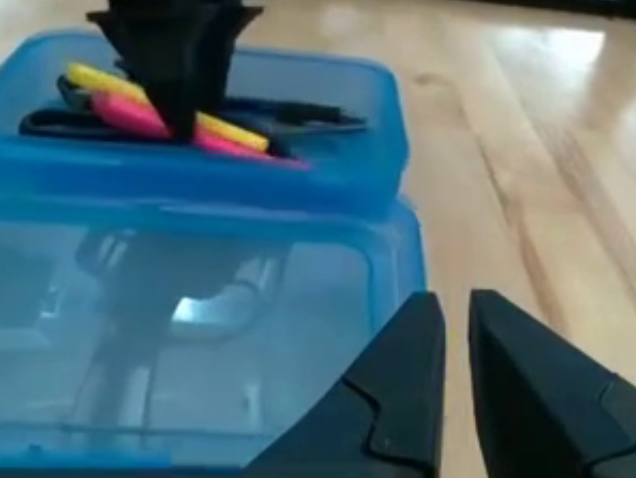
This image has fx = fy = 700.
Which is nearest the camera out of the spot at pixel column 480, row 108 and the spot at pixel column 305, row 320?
the spot at pixel column 305, row 320
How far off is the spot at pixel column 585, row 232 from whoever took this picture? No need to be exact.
37 cm
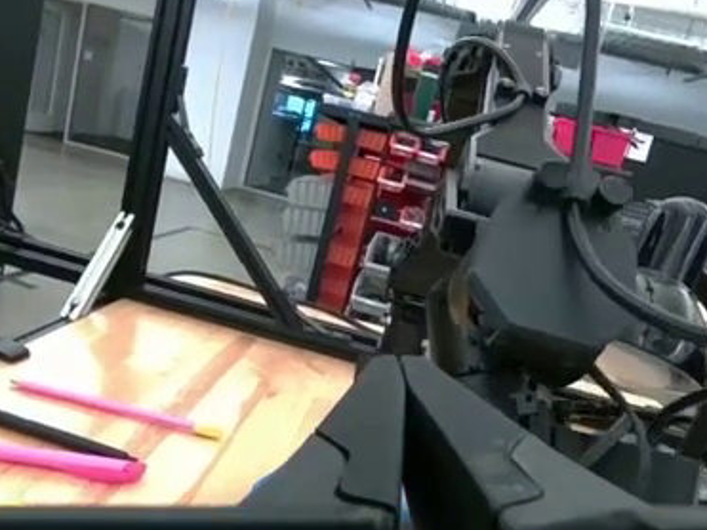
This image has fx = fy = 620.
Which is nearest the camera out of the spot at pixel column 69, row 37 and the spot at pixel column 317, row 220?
the spot at pixel column 317, row 220
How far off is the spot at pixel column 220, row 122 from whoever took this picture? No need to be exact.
494 cm
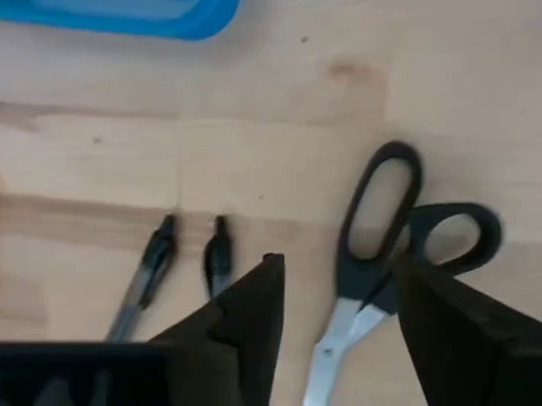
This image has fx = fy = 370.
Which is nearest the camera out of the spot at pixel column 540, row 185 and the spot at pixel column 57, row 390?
the spot at pixel column 57, row 390
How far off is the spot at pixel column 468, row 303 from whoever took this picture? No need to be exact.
7 cm
